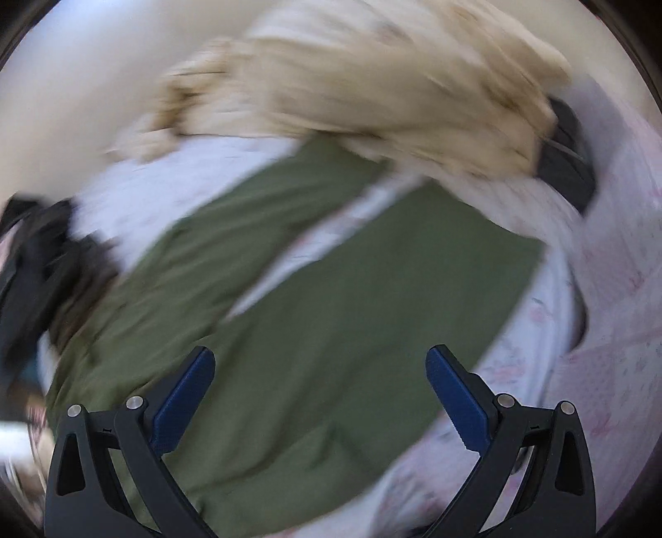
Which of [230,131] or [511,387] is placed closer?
[511,387]

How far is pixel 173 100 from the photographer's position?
609mm

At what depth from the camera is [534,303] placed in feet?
0.666

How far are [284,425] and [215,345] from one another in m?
0.131

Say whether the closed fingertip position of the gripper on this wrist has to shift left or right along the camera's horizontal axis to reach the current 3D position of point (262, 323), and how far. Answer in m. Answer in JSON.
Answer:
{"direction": "left", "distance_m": 0.071}

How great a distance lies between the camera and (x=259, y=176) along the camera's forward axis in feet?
1.423

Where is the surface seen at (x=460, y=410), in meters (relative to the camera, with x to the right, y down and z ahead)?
(0.049, 0.048, 0.070)

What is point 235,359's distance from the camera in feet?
0.896

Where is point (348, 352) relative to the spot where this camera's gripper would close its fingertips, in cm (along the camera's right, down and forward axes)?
(2.6, 4.2, 12.2)

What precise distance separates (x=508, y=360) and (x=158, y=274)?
52.7 cm

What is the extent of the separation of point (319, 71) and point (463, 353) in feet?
1.313

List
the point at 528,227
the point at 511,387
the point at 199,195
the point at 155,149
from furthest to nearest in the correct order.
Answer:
the point at 155,149 → the point at 199,195 → the point at 528,227 → the point at 511,387

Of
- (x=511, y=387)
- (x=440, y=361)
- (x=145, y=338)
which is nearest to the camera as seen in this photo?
(x=440, y=361)

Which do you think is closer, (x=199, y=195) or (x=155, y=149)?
(x=199, y=195)

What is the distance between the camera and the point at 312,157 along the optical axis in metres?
0.410

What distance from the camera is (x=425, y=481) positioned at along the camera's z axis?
175 mm

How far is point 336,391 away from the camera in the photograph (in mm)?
236

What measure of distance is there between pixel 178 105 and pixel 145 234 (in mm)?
555

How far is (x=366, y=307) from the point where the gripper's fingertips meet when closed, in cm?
14.7

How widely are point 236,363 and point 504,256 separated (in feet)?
1.124

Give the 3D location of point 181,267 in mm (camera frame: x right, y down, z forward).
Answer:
(-233, -15, 374)

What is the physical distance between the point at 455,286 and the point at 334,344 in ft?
0.478

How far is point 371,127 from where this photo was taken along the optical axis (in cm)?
35.2

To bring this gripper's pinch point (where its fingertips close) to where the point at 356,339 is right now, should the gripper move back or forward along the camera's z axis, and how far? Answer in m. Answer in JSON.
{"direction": "forward", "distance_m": 0.126}

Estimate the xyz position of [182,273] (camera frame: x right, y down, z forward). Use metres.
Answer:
(-0.227, -0.004, 0.368)

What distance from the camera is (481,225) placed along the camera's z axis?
0.904ft

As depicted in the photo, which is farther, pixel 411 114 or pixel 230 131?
pixel 230 131
